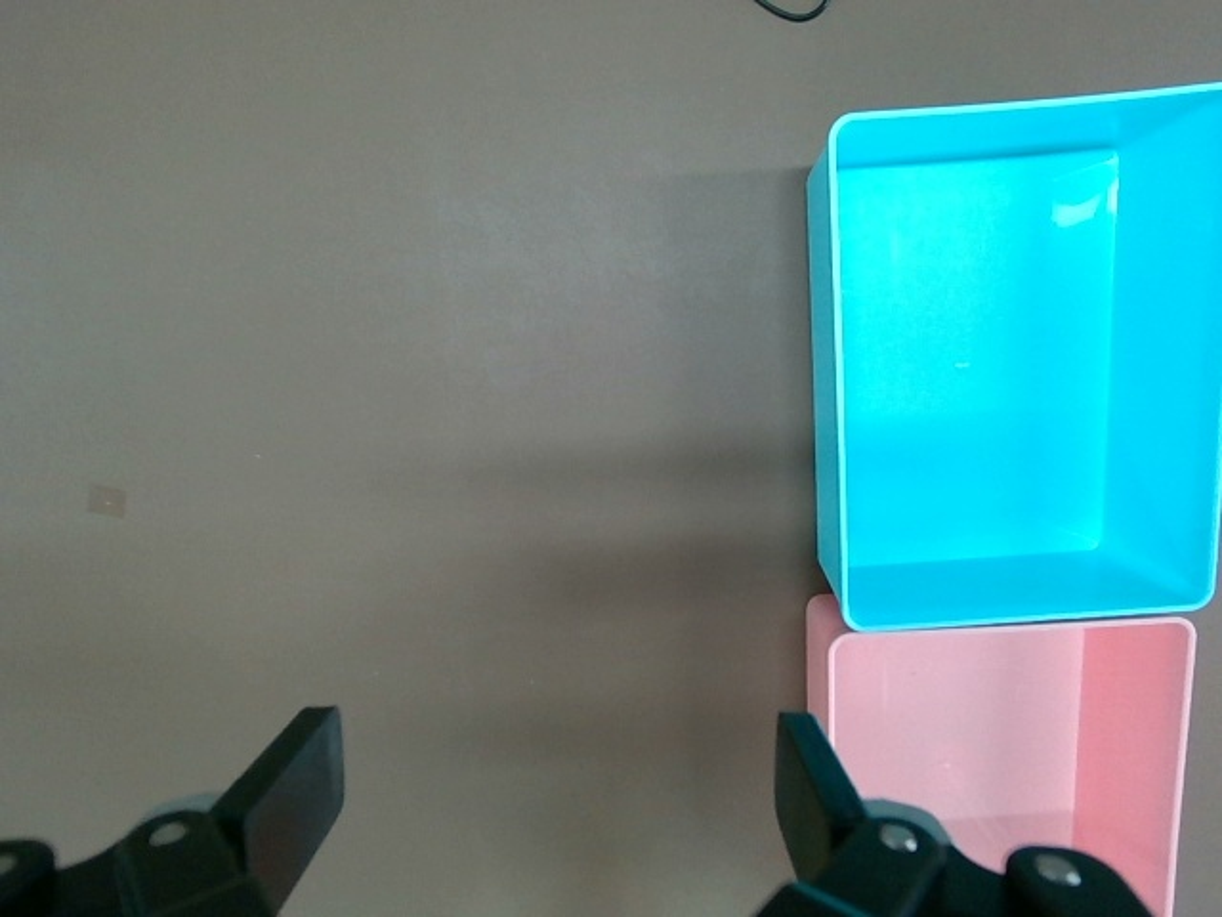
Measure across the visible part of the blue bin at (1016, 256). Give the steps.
Physical size: about 32.0 cm
Edge pixels: (1013, 104), (1028, 619)
Apparent size = sqrt((1028 - 1013)^2 + (619 - 104)^2) = 515 px
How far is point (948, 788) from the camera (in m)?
0.605
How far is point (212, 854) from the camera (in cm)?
10.3
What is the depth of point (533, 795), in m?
0.613
